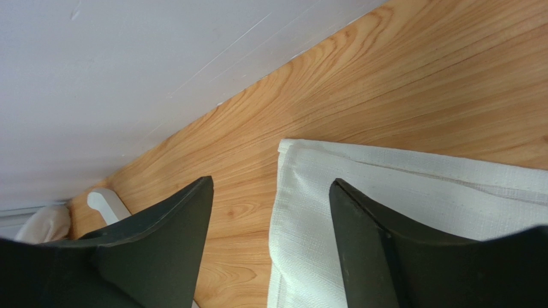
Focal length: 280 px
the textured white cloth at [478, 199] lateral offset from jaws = Right: 9.8 centimeters.
